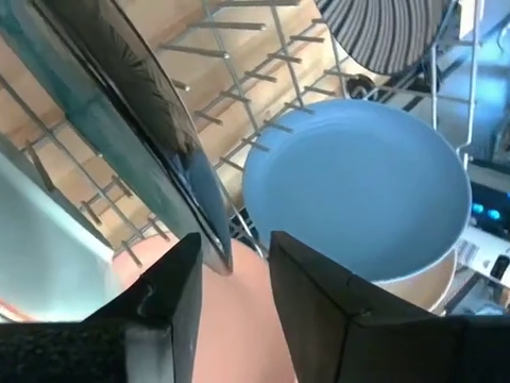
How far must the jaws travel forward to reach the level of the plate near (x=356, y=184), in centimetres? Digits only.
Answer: 22.0
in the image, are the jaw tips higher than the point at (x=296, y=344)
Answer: yep
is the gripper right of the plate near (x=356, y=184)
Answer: nope
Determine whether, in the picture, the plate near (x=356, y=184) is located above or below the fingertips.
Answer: above
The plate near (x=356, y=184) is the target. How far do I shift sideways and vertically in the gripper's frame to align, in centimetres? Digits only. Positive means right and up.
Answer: (12.9, -5.9)
